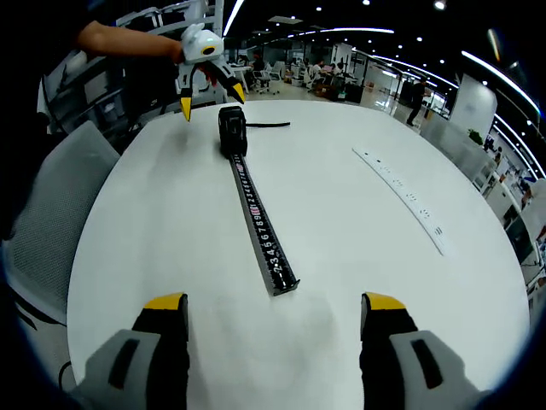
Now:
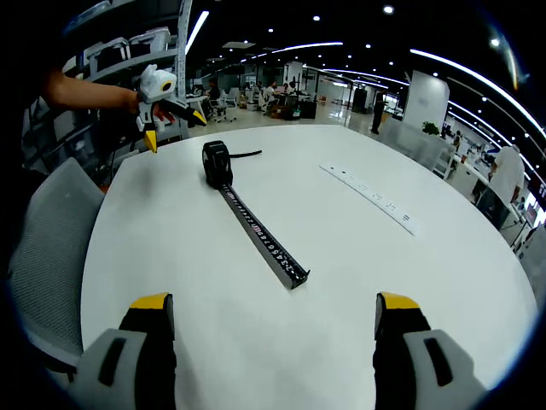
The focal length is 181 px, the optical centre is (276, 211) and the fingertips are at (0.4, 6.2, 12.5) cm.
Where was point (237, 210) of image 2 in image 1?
[241, 185]
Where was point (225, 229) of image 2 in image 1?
[225, 206]
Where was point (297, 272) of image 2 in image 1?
[286, 277]
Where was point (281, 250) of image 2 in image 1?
[275, 244]
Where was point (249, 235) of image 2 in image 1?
[245, 217]
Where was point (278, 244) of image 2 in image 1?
[274, 236]
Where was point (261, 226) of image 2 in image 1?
[261, 209]
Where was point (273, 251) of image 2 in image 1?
[265, 243]
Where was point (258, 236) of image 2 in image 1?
[254, 220]
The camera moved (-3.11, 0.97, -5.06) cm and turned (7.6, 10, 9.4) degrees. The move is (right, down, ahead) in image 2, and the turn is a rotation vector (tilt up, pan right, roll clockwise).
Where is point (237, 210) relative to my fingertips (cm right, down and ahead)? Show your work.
Match in image 1: (241, 185)
Lens distortion: small
Without the rotation = (241, 185) rotated by (-7.6, -10, -9.4) degrees = (205, 217)
Shift in x = 205 − 237 = -32 px
Pixels from centre = 205 − 276 = -71 px
Depth = (focal length × move right − pixels from centre × move ahead) ÷ shift = (181 × (-3.11) − (-71) × (-5.06)) ÷ (-32) = (-562.91 − 359.26) ÷ (-32) = -922.17 ÷ (-32) = 28.8 cm
Right of the camera = (x − centre x) × depth ÷ focal length = (237 − 276) × 28.8 ÷ 181 = -6.2 cm
Down from the camera = (y − centre y) × depth ÷ focal length = (210 − 211) × 28.8 ÷ 181 = -0.2 cm
From the fingertips = (right, down, depth) − fingertips = (-6.2, -0.2, 28.8) − (0.4, 6.2, 12.5) = (-6.6, -6.4, 16.3) cm
Between the fingers? no
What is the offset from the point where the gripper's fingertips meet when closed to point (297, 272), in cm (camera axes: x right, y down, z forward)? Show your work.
Match in image 1: (286, 277)
Lens distortion: small
Without the rotation = (286, 277) rotated by (-7.6, -10, -9.4) degrees = (267, 306)
Shift in y = 306 − 272 = 34 px
Pixels from centre = 306 − 211 = 95 px
Depth = (focal length × move down − pixels from centre × move ahead) ÷ shift = (181 × 0.97 − 95 × (-5.06)) ÷ 34 = (175.57 − (-480.7)) ÷ 34 = 656.27 ÷ 34 = 19.3 cm
Right of the camera ≈ 2.4 cm
Down from the camera ≈ 6.9 cm
From the fingertips = (right, down, depth) − fingertips = (2.4, 6.9, 19.3) − (0.4, 6.2, 12.5) = (2.0, 0.7, 6.8) cm
Between the fingers? no
